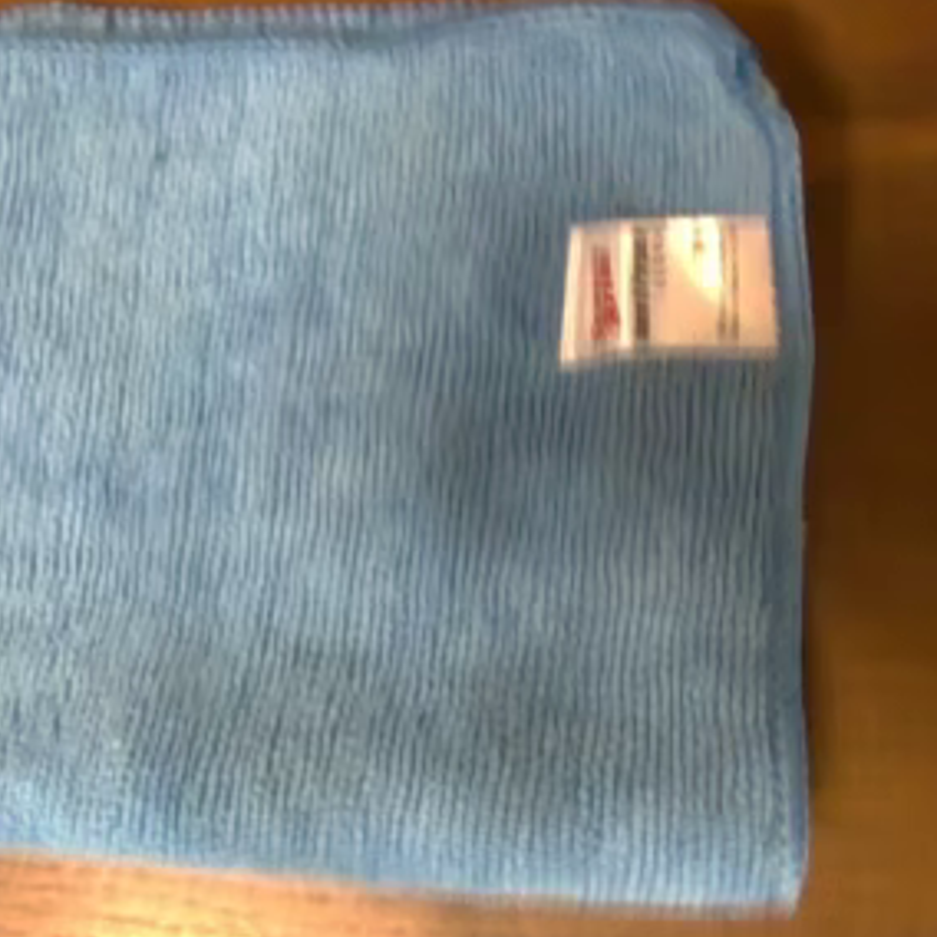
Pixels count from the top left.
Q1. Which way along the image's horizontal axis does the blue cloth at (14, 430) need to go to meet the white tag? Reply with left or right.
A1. right

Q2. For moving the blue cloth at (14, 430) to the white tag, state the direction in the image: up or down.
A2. up

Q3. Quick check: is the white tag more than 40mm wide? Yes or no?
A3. no

